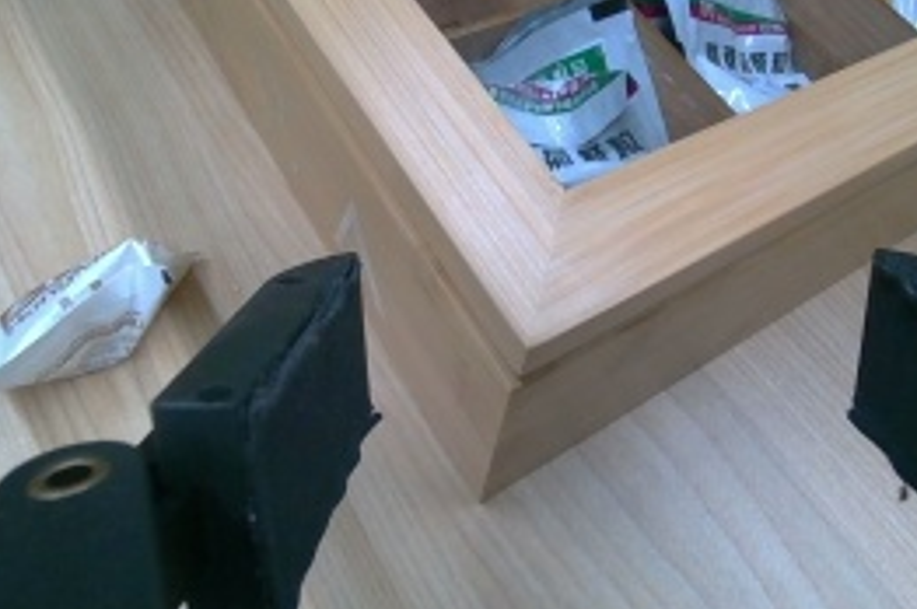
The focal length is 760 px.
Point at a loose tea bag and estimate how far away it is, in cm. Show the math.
Location: (61, 313)
Edge pixels: (46, 280), (89, 373)
Span in pixels = √((89 − 46)² + (373 − 280)²) = 102 px
True span ≈ 2.5 cm
Depth = focal length × true span / span in pixels = 760 × 2.5 / 102 = 18.6 cm
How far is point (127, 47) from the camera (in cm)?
25.9
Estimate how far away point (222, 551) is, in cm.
6.6
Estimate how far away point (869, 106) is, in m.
0.166
